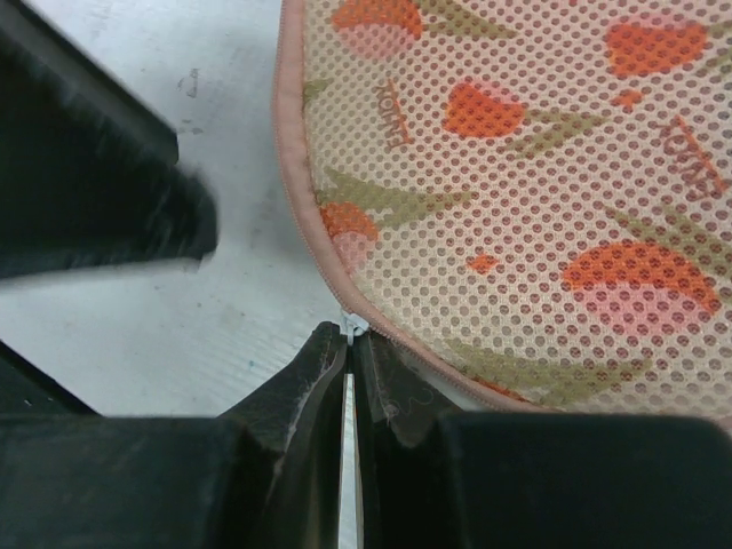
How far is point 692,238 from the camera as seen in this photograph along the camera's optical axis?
0.121 metres

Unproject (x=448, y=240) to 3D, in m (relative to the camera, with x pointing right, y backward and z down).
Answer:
(0.022, -0.135, -0.009)

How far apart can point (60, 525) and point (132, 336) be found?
7.77 inches

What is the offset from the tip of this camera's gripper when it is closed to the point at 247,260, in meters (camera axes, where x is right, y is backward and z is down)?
(-0.042, -0.047, -0.024)

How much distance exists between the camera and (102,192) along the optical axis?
0.243 ft

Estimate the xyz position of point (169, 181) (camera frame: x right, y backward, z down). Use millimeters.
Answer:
(-31, -79, -15)

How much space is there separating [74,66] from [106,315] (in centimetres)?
10.8

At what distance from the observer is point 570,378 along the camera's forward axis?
118 millimetres

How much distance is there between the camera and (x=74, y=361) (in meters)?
0.217

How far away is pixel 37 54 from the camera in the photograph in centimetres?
6.6

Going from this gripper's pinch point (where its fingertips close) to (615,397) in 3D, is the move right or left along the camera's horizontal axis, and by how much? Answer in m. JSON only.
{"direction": "right", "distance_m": 0.063}

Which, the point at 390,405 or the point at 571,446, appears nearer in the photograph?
the point at 571,446

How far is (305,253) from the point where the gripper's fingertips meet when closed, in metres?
0.050

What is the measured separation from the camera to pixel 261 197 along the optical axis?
19.8 centimetres

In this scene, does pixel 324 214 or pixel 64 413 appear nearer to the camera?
pixel 324 214

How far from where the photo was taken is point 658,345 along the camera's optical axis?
0.117m

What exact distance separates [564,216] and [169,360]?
0.158 metres

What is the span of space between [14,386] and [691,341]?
267mm

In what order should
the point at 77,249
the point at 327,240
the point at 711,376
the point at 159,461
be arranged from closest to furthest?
the point at 159,461, the point at 77,249, the point at 711,376, the point at 327,240

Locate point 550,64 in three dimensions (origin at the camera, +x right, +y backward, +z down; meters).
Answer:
(0.052, -0.140, -0.059)

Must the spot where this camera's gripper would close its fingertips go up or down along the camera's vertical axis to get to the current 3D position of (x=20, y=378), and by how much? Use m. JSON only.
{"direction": "down", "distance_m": 0.030}

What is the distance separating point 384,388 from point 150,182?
0.055m

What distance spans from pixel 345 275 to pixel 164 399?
4.37 inches

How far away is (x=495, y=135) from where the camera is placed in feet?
0.452

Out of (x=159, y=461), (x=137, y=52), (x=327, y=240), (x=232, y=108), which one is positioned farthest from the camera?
(x=137, y=52)

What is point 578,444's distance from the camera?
0.033 meters

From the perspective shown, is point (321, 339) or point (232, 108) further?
point (232, 108)
